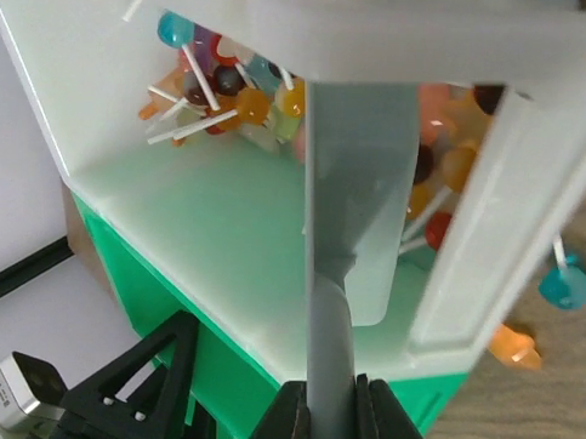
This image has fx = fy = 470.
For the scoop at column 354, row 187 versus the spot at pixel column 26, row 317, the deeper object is the spot at pixel column 26, row 317.
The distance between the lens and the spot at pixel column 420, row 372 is 15 cm.
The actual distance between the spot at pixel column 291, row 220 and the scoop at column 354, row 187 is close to 8 cm.
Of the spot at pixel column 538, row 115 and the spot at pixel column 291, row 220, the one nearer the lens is the spot at pixel column 538, row 115.
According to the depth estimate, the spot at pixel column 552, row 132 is 9 cm from the camera.
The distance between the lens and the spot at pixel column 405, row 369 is 14 cm.
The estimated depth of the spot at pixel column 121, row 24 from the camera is 20 cm.
